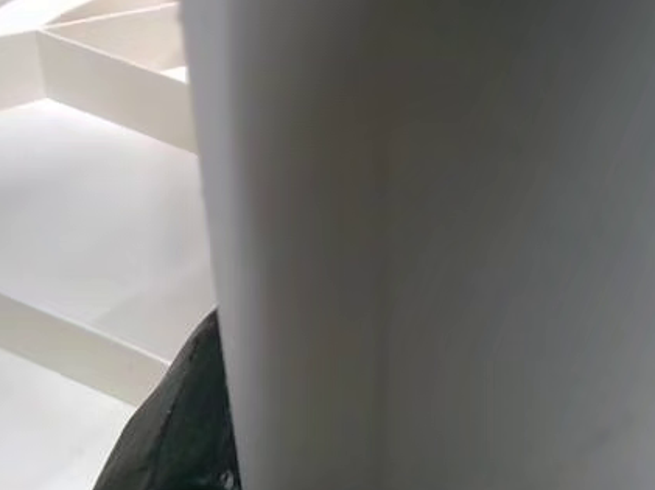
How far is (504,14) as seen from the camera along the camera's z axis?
0.041 metres

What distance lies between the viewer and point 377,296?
0.165 feet

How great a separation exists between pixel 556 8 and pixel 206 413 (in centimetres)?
4.8

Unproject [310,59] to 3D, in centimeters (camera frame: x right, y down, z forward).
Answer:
(-0.1, -1.3, 4.5)

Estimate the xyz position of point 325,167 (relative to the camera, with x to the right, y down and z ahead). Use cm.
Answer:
(0.0, -0.6, 4.7)

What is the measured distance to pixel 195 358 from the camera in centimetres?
6.8

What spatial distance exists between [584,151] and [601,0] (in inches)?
0.40

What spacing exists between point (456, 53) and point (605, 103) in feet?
0.037

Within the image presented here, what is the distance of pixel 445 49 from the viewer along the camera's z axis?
0.042 meters

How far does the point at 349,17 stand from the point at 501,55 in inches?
0.43

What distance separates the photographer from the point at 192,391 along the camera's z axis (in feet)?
0.214

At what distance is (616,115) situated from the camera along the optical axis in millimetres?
43

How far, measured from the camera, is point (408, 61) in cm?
4.3

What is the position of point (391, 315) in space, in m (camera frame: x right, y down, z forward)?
(0.005, 0.006, 0.051)

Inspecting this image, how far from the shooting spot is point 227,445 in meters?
0.061

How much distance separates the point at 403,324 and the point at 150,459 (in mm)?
29

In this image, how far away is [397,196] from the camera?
0.153ft
